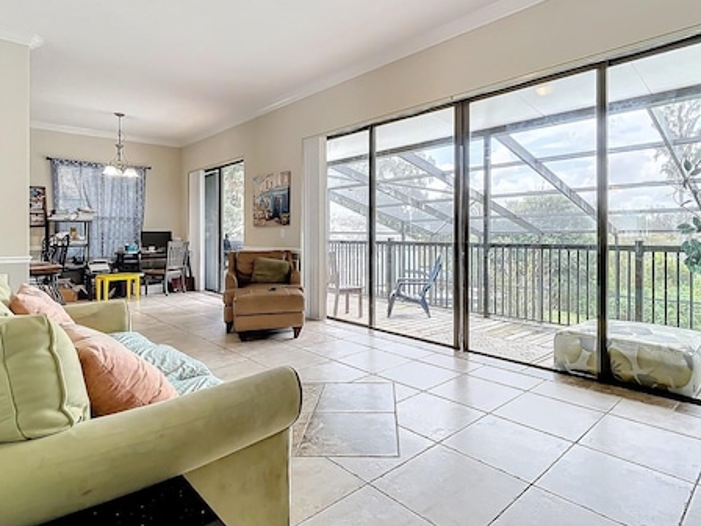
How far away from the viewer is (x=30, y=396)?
1031mm

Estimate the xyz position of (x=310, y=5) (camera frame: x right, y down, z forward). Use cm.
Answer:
(-30, -203, 330)

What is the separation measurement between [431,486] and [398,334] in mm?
2643

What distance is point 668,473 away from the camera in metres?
1.89

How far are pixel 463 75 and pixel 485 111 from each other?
37 centimetres

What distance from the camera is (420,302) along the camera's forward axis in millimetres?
4842

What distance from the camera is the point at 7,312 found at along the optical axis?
171cm

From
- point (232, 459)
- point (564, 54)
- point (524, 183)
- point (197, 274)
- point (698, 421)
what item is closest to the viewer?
point (232, 459)

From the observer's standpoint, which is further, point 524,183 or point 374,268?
point 374,268

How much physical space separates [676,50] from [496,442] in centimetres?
262

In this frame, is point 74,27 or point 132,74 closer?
point 74,27

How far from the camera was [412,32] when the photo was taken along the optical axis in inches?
146

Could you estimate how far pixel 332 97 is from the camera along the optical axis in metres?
4.91

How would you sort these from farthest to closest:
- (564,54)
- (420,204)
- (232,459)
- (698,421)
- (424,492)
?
1. (420,204)
2. (564,54)
3. (698,421)
4. (424,492)
5. (232,459)

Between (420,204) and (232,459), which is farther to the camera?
(420,204)

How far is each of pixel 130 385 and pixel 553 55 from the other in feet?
10.5

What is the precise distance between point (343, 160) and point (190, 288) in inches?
177

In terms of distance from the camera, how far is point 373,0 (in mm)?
3203

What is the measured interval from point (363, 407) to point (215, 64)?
153 inches

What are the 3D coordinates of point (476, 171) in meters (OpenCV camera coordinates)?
(1.14, -0.83, 3.75)

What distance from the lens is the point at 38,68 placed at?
4.79 m

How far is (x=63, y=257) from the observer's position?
7.11m

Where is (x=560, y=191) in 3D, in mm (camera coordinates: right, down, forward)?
(1681, -572, 3296)
